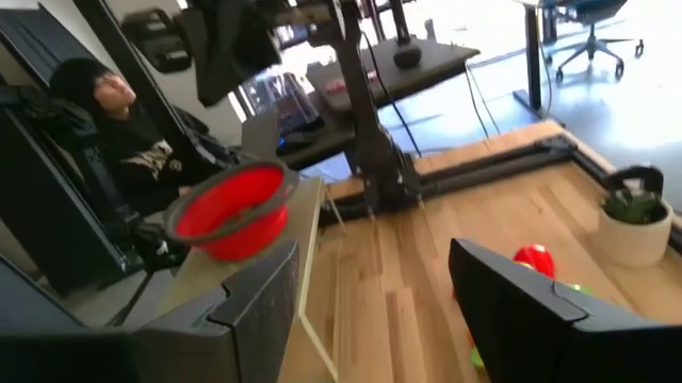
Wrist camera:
- the surface at <39, 168> depth: 217.1 cm
- the surface at <39, 186> distance from viewpoint: 222.6 cm
- which farther the surface at <243, 123> vs the surface at <111, 200>: the surface at <243, 123>
- far object the surface at <445, 253> vs the surface at <376, 194>: the surface at <376, 194>
- the surface at <152, 235> distance from viewpoint: 82.9 cm
